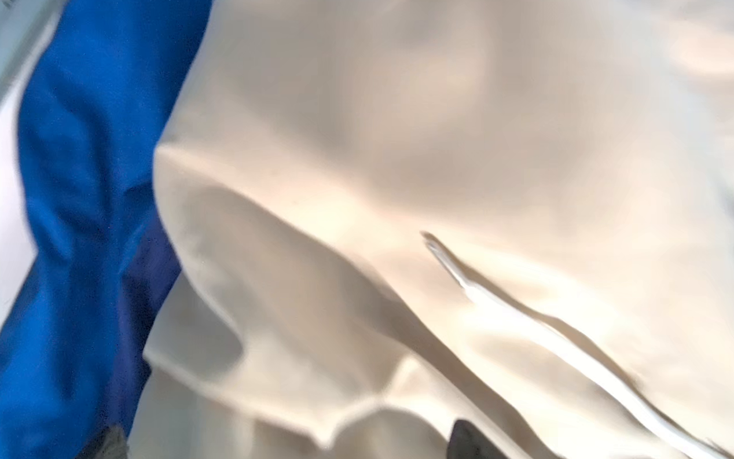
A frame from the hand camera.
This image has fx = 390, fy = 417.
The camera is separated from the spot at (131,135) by 0.129 meters.
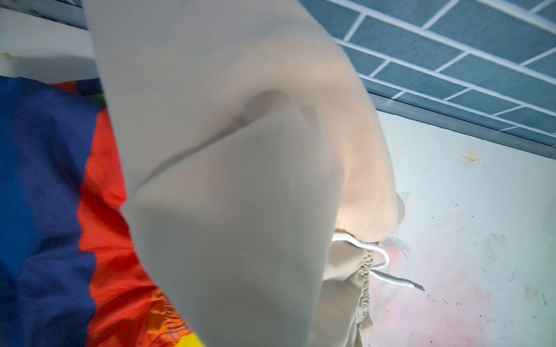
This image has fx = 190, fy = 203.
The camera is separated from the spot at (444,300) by 0.305 meters.
